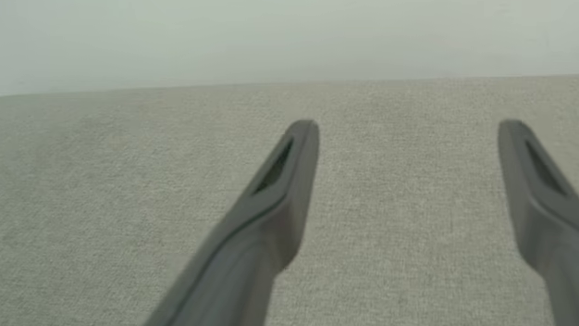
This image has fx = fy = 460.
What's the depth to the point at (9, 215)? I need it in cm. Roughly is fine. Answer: The point at (9, 215) sits about 43 cm away.
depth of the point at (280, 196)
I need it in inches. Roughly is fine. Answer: Depth: 3 in.
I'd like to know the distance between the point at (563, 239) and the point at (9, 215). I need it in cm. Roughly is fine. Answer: I get 45 cm.
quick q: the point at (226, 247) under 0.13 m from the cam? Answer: Yes.
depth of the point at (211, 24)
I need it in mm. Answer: 729 mm from the camera.
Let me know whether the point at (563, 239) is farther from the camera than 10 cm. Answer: No.
